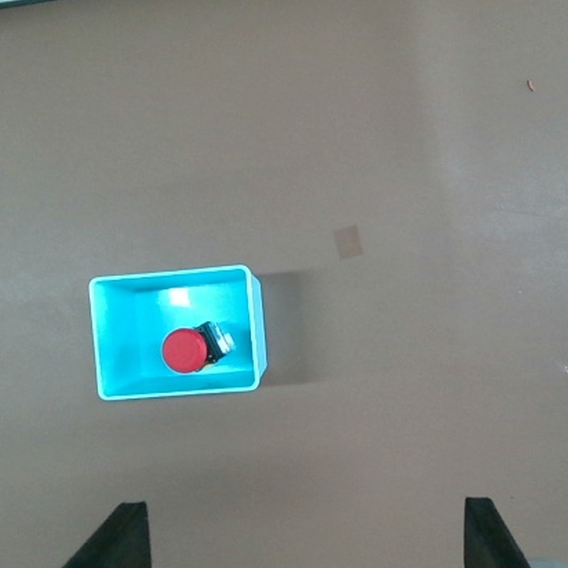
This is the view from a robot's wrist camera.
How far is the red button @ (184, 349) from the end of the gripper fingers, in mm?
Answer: 313 millimeters, roughly.
